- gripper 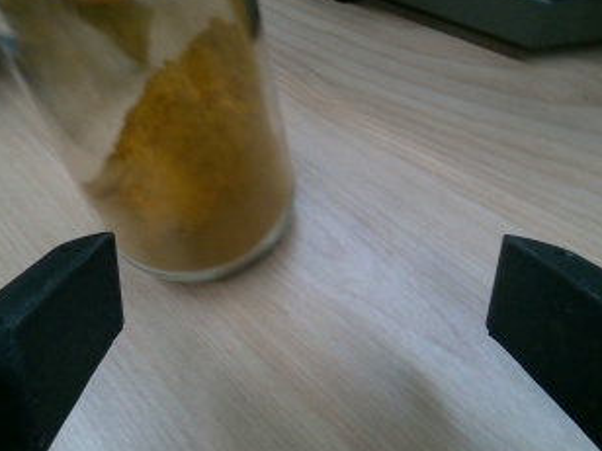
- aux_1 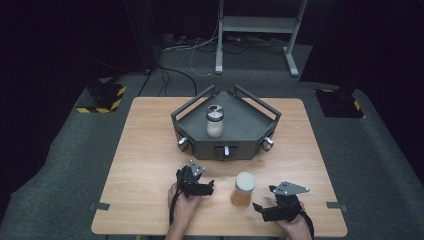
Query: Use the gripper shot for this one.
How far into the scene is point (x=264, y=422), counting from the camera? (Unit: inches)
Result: 5.3 inches
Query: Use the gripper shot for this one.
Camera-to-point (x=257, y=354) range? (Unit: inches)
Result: 5.8 inches
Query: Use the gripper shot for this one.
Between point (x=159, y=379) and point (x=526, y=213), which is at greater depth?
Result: point (x=526, y=213)
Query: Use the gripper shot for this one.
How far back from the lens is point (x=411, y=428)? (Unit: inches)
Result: 5.3 inches
